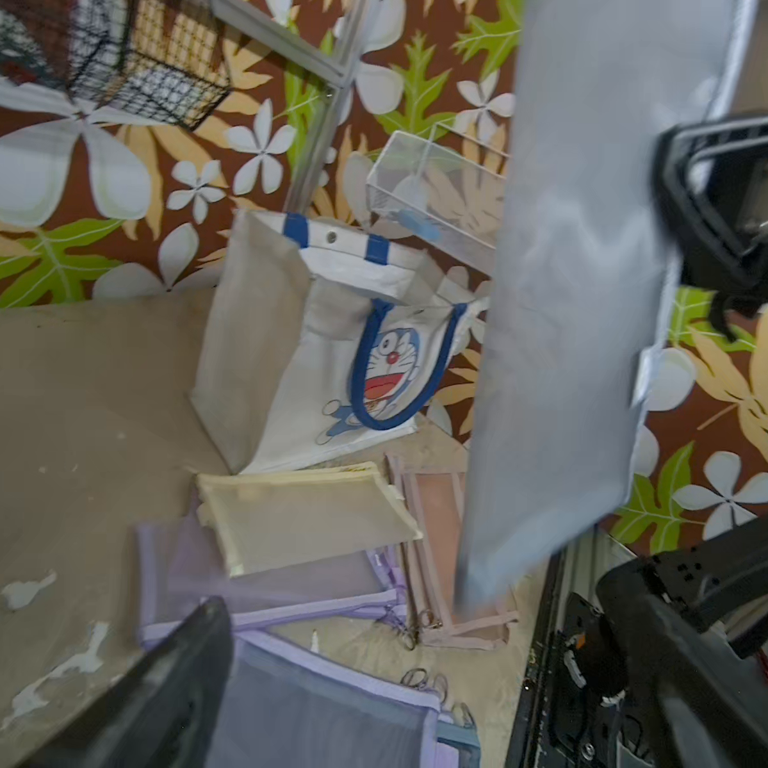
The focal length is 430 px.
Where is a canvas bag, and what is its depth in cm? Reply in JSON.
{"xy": [334, 337], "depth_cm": 43.6}
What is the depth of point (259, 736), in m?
0.294
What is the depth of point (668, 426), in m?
0.677
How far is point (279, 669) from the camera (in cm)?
33.3
